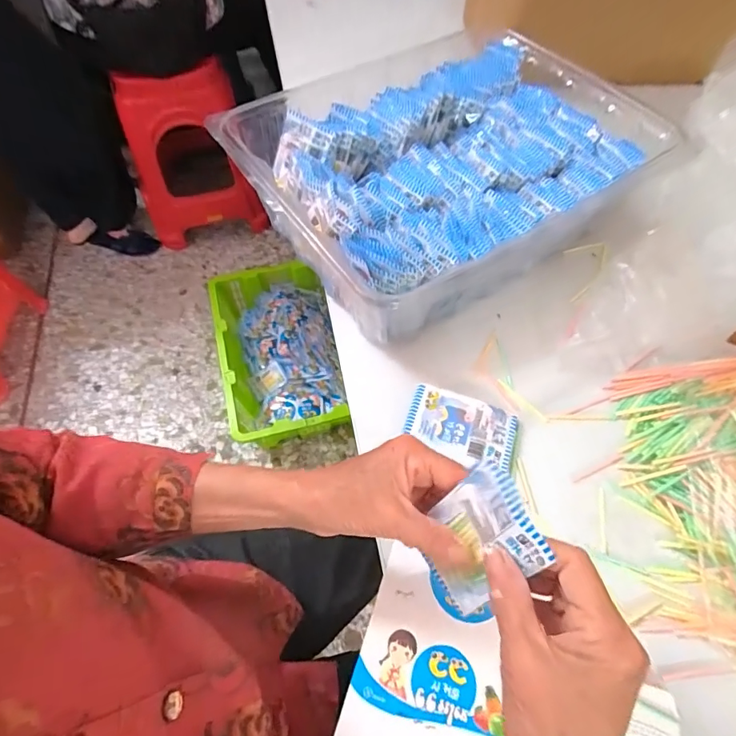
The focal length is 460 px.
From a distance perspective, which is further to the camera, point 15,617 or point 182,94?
point 182,94

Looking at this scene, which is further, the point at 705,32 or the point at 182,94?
the point at 182,94

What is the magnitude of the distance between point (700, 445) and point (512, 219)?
0.949ft

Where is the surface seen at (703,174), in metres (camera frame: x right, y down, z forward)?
(0.422, -0.243, 0.577)

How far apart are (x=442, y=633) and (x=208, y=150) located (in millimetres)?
1201

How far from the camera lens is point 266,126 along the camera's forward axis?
0.540 m

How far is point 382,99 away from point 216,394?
0.830m

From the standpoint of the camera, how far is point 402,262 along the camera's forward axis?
44.3 centimetres

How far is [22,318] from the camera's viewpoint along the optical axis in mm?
1262

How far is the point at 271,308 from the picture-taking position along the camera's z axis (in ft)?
3.908

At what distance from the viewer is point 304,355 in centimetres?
115.3

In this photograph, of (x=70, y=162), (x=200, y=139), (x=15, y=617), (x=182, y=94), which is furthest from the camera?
(x=70, y=162)

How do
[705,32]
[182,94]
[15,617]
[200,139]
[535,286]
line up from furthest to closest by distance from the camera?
[200,139] → [182,94] → [705,32] → [535,286] → [15,617]

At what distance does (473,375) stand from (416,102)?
359 millimetres

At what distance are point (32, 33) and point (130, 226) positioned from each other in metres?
0.490

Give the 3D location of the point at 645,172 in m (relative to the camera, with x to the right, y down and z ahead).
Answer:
(0.303, -0.214, 0.502)

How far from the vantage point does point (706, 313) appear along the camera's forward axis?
0.514m

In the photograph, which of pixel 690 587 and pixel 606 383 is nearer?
pixel 690 587

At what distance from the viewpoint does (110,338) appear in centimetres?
127.3

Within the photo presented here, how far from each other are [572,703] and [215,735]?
21.2 cm

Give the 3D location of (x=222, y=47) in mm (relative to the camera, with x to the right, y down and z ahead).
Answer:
(-338, -746, 1068)

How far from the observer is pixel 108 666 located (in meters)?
0.243

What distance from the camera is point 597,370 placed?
50.5 cm
